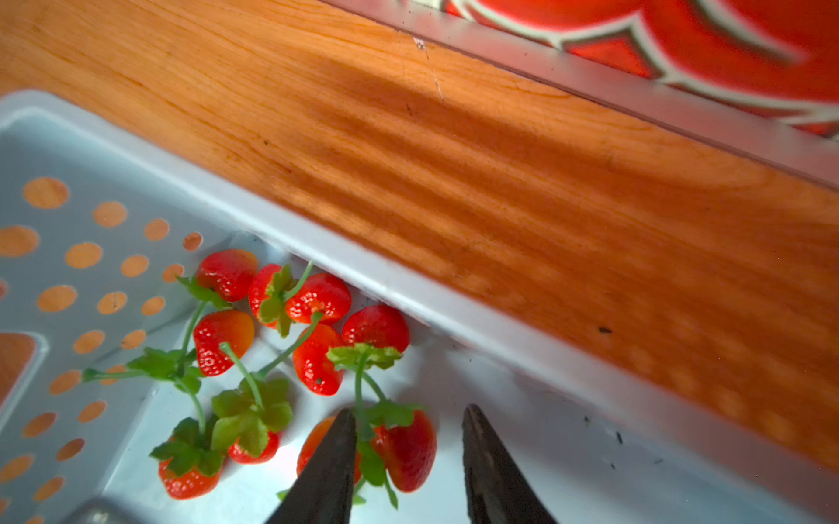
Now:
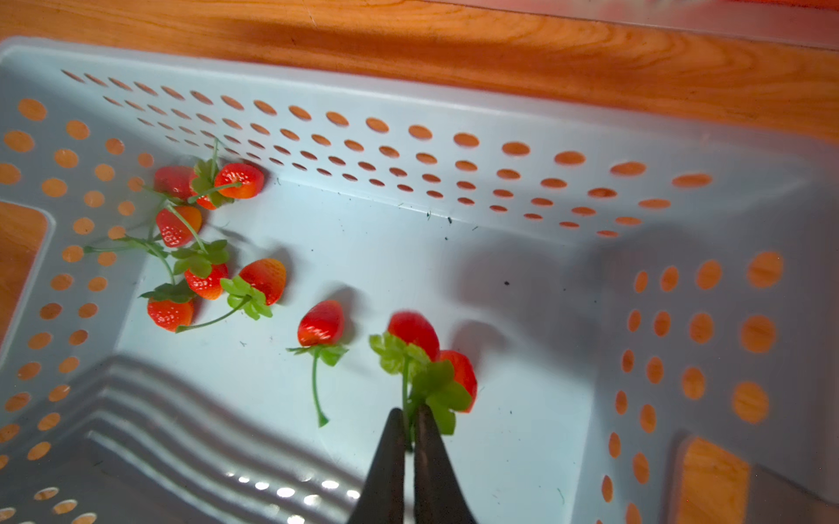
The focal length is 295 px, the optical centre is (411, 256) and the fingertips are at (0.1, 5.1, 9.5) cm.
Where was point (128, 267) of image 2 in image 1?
[139, 379]
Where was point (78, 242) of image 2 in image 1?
[76, 365]
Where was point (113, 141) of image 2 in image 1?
[156, 223]
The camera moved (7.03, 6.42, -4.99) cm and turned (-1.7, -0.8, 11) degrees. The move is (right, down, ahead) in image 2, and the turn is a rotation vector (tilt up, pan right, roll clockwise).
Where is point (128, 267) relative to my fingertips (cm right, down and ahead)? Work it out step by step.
In image 1: (139, 379)
Lens distortion: small
Corrected for the turn = (139, 379) rotated by (1.7, 0.8, -11) degrees = (177, 415)
Parallax in y = 415 - 267 = 148 px
Pixels from centre = 415 - 256 = 159 px
Depth = (focal length * move down - pixels from centre * move ahead) / parallax = (295 * 6.42 - 159 * (-4.99)) / 148 = (1893.9 - (-793.41)) / 148 = 2687.31 / 148 = 18.2 cm
Right of the camera = (x - centre x) * depth / focal length = (128 - 411) * 18.2 / 295 = -17.5 cm
Down from the camera = (y - centre y) * depth / focal length = (267 - 256) * 18.2 / 295 = 0.7 cm
Offset = (right, down, depth) - fingertips = (-17.5, 0.7, 18.2) - (0.1, 5.1, 9.5) = (-17.6, -4.4, 8.7) cm
Is that point where the fingertips would close? no
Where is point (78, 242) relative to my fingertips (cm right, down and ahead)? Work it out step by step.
In image 1: (76, 365)
Lens distortion: small
Corrected for the turn = (76, 365) rotated by (1.7, 0.8, -11) degrees = (115, 413)
Parallax in y = 413 - 242 = 171 px
Pixels from centre = 413 - 256 = 157 px
Depth = (focal length * move down - pixels from centre * move ahead) / parallax = (295 * 6.42 - 157 * (-4.99)) / 171 = (1893.9 - (-783.43)) / 171 = 2677.33 / 171 = 15.7 cm
Right of the camera = (x - centre x) * depth / focal length = (78 - 411) * 15.7 / 295 = -17.7 cm
Down from the camera = (y - centre y) * depth / focal length = (242 - 256) * 15.7 / 295 = -0.7 cm
Offset = (right, down, depth) - fingertips = (-17.7, -0.7, 15.7) - (0.1, 5.1, 9.5) = (-17.8, -5.8, 6.2) cm
Is that point where the fingertips would close? no
